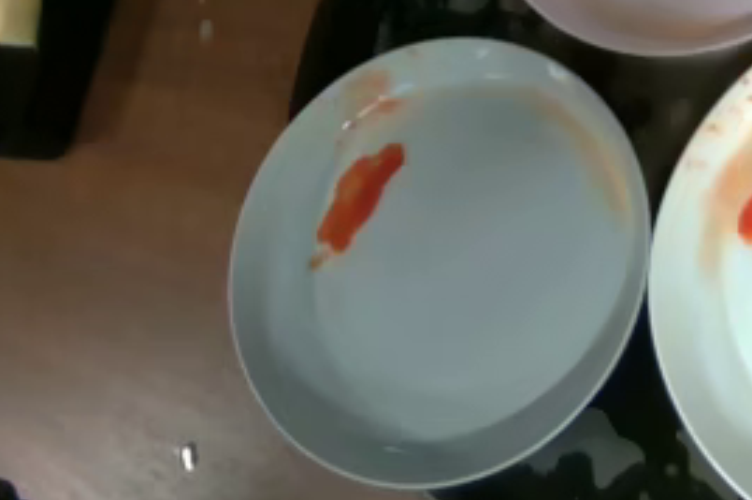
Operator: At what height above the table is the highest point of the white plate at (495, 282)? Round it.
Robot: 4 cm
